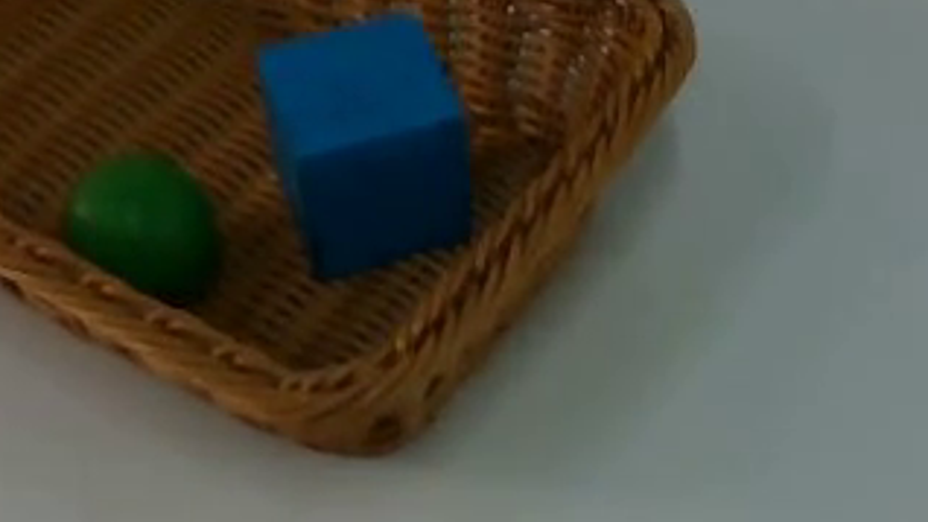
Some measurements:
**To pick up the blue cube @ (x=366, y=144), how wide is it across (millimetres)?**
approximately 56 millimetres

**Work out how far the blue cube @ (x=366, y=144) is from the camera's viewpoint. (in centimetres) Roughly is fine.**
approximately 50 centimetres

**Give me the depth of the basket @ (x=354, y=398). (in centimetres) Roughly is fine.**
approximately 44 centimetres

